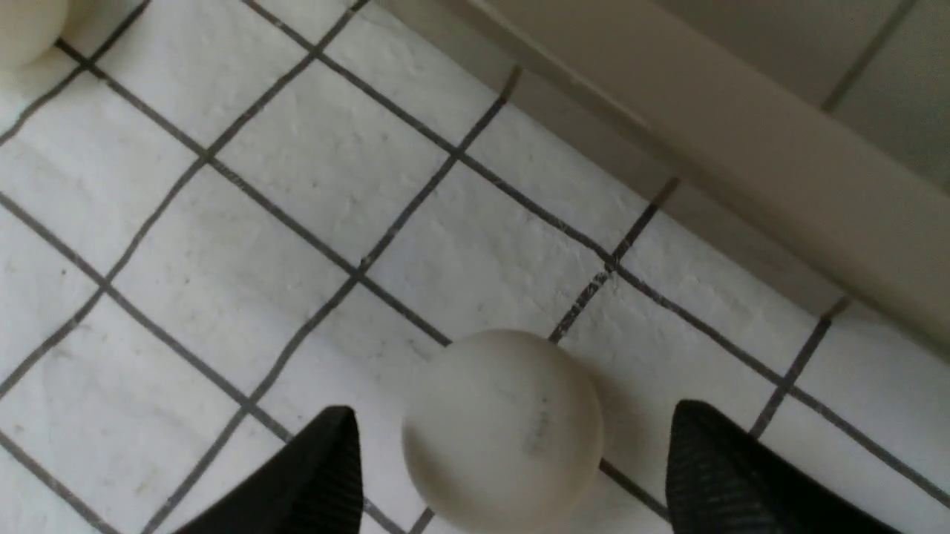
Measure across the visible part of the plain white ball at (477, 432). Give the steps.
Physical span ≈ 3.8 cm
Endpoints: (403, 432), (603, 432)
Apparent span = 603 - 403 = 200 px
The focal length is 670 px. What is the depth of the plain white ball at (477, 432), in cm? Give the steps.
Depth = focal length * physical span / apparent span = 670 * 3.8 / 200 = 12.7 cm
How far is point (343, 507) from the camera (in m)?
0.111
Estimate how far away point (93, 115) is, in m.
0.176
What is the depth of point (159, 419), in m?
0.156
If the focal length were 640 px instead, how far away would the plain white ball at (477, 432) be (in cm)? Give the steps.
Depth = focal length * physical span / apparent span = 640 * 3.8 / 200 = 12.2 cm
